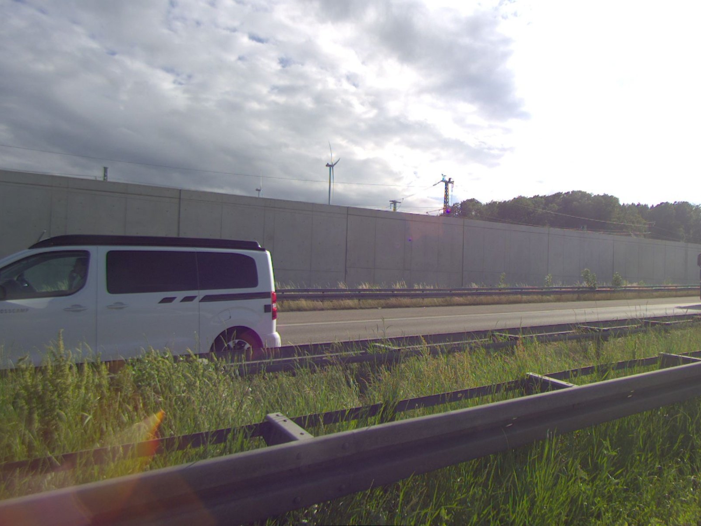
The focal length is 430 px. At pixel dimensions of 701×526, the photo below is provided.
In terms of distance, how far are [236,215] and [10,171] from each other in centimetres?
997

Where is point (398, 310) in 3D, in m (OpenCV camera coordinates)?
(1.94, 1.86, 17.31)

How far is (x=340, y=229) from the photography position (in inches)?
1090

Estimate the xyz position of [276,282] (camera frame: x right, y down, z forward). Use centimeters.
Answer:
(-113, 28, 663)

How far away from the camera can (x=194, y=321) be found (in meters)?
6.02

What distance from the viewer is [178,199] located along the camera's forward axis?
2307cm

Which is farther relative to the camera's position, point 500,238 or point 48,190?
point 500,238

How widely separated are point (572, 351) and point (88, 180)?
875 inches

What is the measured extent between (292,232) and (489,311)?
13.1 meters

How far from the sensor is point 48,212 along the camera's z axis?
20.4 m

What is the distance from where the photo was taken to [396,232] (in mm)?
29697

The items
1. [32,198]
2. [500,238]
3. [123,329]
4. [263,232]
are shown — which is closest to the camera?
[123,329]

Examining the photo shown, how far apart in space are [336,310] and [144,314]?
280 centimetres

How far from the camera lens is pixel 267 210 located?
997 inches

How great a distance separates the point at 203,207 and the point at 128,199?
140 inches

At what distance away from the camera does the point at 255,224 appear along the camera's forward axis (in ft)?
82.1

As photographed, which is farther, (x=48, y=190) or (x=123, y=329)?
(x=48, y=190)

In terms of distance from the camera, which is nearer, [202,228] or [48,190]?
[48,190]

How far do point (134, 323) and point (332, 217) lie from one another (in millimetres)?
22011

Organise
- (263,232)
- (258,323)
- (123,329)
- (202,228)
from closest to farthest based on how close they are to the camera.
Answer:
(123,329) < (258,323) < (202,228) < (263,232)

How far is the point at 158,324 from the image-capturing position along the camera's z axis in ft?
19.0

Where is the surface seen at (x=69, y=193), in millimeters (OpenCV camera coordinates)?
(-13150, -3114, 20758)

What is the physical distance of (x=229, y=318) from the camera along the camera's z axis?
6.25m
